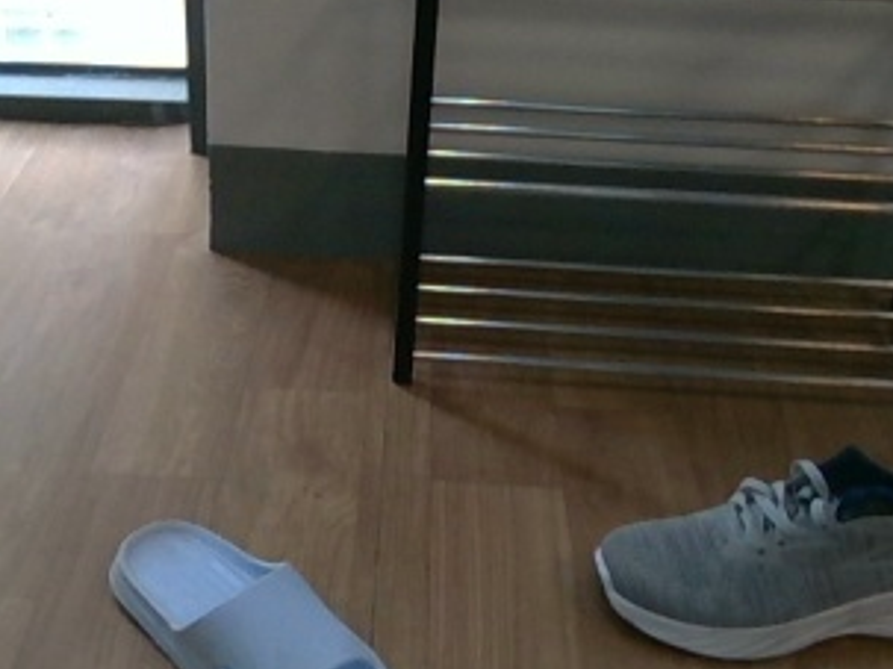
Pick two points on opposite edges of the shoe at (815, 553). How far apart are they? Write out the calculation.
Real span: about 11.6 cm
Endpoints: (803, 461), (826, 639)
Span in pixels = sqrt((826 - 803)^2 + (639 - 461)^2) = 179 px
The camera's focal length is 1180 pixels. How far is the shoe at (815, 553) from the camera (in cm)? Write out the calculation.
Depth = focal length * real span / span in pixels = 1180 * 11.6 / 179 = 76.5 cm
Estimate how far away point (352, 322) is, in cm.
110.7
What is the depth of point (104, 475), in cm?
91.8
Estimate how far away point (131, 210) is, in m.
1.338
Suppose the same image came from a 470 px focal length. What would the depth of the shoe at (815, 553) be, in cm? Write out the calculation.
Depth = focal length * real span / span in pixels = 470 * 11.6 / 179 = 30.5 cm
